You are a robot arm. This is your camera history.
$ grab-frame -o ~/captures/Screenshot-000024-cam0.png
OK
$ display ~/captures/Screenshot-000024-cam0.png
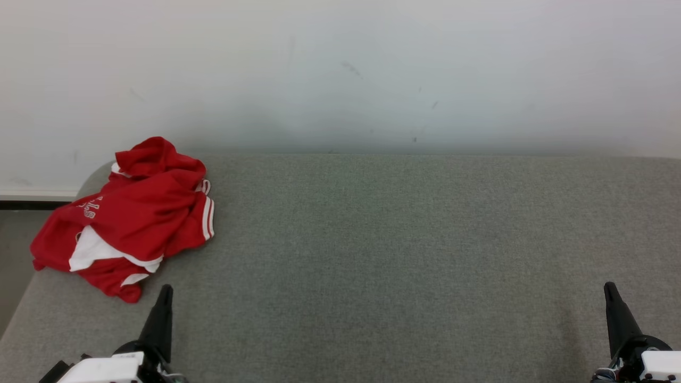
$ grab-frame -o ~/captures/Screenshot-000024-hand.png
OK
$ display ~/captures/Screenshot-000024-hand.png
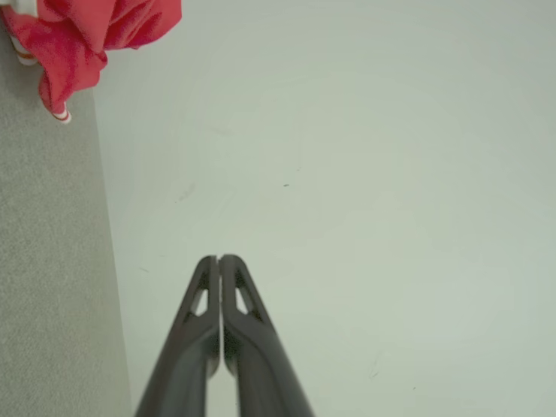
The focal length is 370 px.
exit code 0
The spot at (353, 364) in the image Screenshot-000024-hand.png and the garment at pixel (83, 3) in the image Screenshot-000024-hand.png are 84.8 centimetres apart.
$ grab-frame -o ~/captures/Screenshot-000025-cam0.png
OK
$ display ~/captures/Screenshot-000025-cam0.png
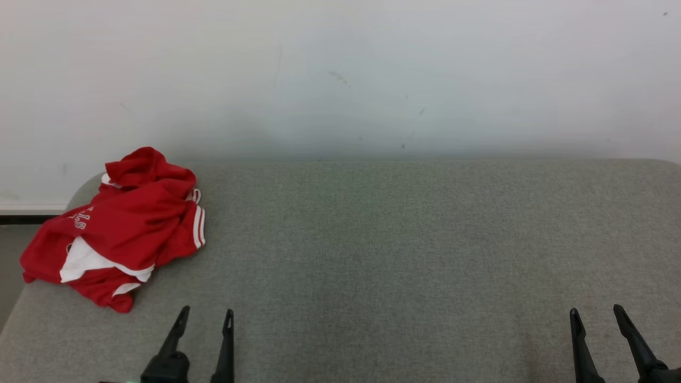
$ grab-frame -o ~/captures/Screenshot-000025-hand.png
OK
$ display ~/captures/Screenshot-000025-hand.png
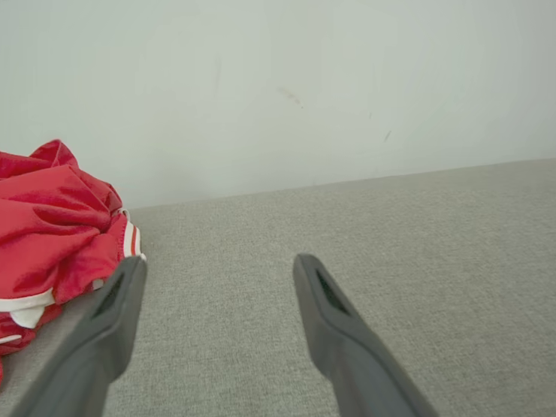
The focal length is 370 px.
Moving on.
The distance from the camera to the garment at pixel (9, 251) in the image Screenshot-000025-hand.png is 21.6 centimetres.
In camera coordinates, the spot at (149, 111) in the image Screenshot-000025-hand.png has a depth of 56.7 centimetres.
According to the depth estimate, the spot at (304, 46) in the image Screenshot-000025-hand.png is 57.5 centimetres from the camera.
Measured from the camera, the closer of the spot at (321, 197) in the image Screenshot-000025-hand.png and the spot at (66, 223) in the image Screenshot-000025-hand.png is the spot at (66, 223) in the image Screenshot-000025-hand.png.
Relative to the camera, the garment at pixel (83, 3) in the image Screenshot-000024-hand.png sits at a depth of 15.5 centimetres.
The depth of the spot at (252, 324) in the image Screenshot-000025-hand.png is 24.6 centimetres.
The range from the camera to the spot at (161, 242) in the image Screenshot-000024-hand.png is 64.3 centimetres.
